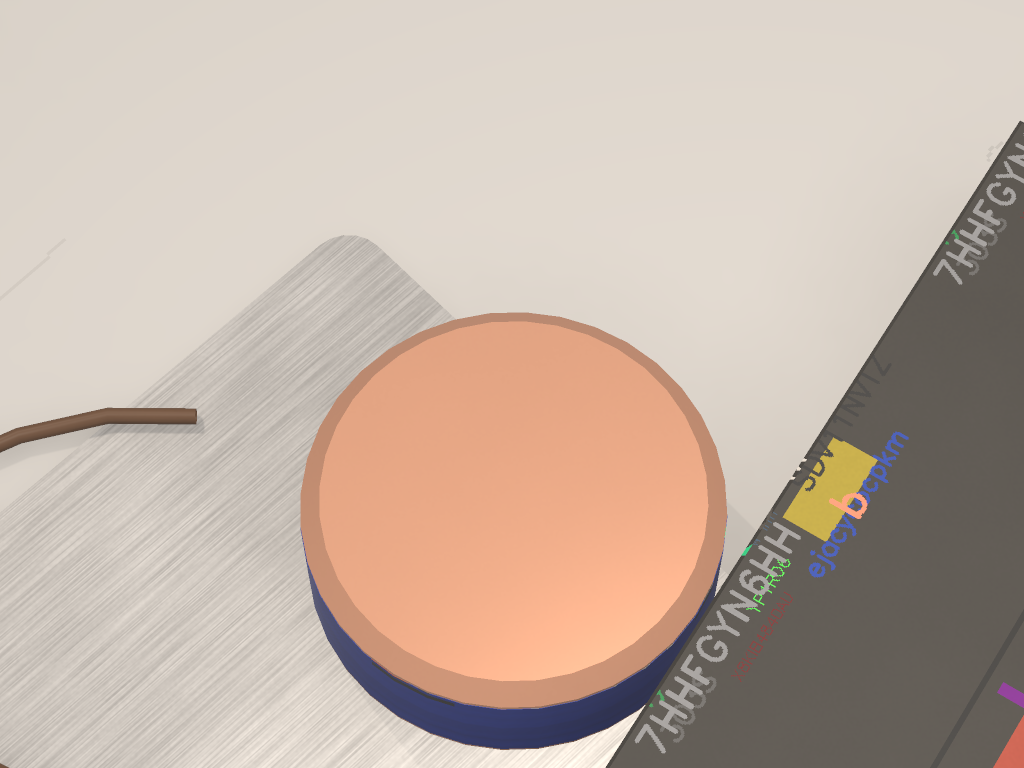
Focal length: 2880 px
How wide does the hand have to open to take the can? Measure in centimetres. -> 8.4
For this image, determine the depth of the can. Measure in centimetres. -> 56.6
